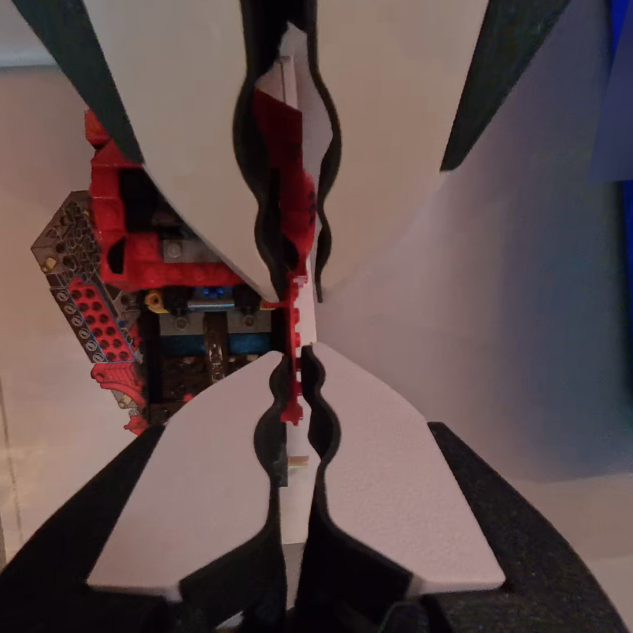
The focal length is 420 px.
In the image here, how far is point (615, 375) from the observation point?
0.582 ft

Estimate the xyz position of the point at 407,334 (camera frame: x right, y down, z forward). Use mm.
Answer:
(36, 9, 172)

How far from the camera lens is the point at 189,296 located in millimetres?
148

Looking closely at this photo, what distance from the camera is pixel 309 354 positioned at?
0.390 ft

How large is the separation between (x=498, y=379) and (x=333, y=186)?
0.117 meters

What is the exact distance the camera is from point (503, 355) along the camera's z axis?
174 mm

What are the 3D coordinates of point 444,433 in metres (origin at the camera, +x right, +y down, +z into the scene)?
(0.028, 0.026, 0.090)

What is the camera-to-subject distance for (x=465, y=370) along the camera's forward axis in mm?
172

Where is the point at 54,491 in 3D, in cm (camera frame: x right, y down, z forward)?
(-10.2, 6.8, 15.2)

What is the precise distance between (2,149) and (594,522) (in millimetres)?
275

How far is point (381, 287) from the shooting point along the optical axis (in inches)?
6.80

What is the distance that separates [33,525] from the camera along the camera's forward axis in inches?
5.87

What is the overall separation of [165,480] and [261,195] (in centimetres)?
6.5

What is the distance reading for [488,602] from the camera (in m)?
0.056

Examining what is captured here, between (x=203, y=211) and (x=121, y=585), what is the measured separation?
0.080 meters

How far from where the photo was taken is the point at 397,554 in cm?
6.2

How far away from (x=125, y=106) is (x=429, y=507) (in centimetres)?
9.4
